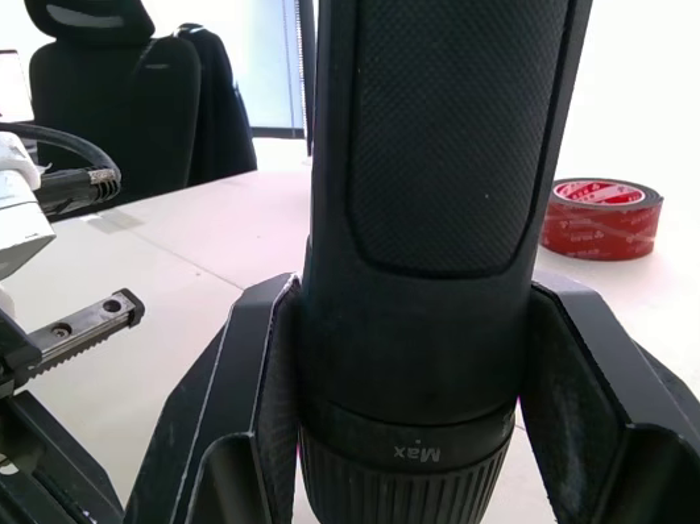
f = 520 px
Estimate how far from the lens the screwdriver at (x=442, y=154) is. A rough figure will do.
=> About 0.06 meters.
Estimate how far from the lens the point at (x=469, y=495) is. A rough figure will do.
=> About 0.09 meters.
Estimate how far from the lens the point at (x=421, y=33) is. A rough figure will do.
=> About 0.06 meters.
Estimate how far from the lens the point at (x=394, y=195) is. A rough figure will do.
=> About 0.07 meters.
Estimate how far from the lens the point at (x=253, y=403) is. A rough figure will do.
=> About 0.06 meters.
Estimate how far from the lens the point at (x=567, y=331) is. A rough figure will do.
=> About 0.07 meters.
